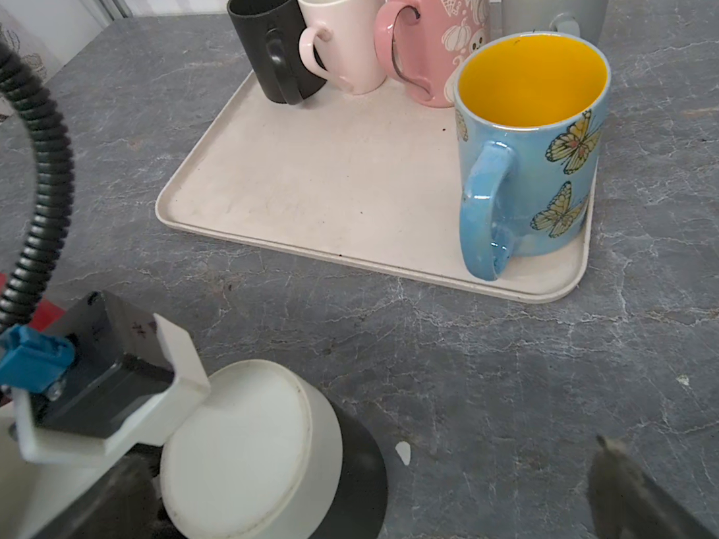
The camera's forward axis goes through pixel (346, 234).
**Question:** If the gripper had to move its fingertip point to the black handle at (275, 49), what x, y, z displacement in centimetres along the camera axes (x right, y down, z forward) would that be?
**Answer:** (-8.7, -20.8, 32.6)

